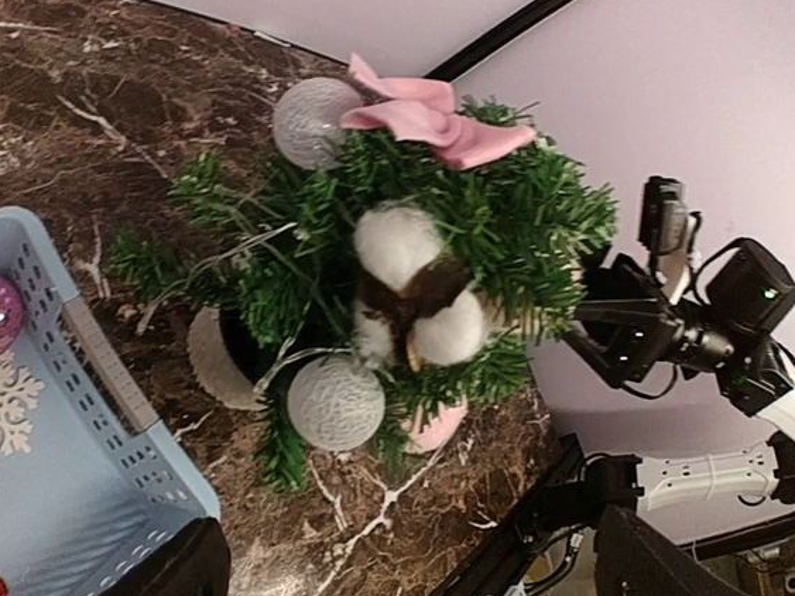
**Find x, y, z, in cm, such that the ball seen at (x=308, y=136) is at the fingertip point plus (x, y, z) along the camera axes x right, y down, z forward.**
[-4.7, -12.8, 12.9]

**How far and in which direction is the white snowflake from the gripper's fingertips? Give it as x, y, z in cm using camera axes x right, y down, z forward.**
[-24.9, 0.8, 13.0]

